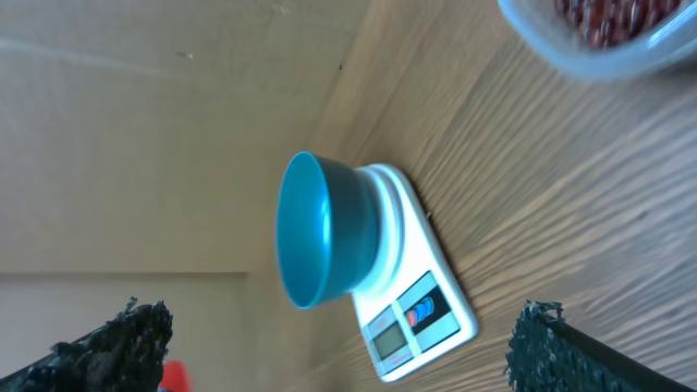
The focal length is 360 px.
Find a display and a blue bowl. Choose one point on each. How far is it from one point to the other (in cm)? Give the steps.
Display: at (390, 341), depth ~ 36.6 cm
Blue bowl: at (332, 252), depth ~ 31.1 cm
Offset in the image plane ~ 11.7 cm
Depth offset = 36.6 - 31.1 = 5.5 cm
Total distance = sqrt(offset in the image plane**2 + depth offset**2) = sqrt(11.7**2 + 5.5**2) = 12.9 cm
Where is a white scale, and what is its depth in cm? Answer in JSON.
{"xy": [417, 321], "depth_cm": 33.0}
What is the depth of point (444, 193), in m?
0.333
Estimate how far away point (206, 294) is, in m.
1.037
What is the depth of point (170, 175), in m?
0.666
